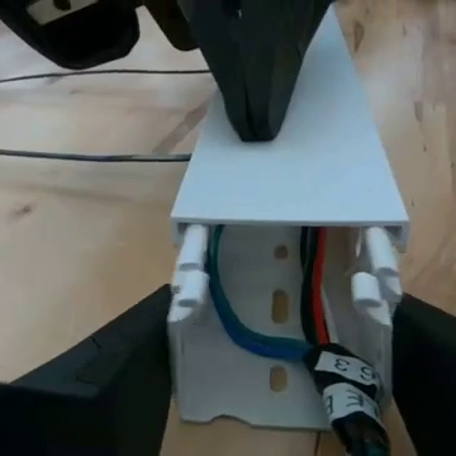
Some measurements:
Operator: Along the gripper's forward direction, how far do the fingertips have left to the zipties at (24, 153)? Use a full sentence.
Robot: The forward offset of the zipties at (24, 153) from the gripper's fingertips along the gripper's axis is 11.3 cm.
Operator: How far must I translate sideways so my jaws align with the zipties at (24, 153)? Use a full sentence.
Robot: To be in line with the zipties at (24, 153), the fingertips should slide 12.2 cm left.
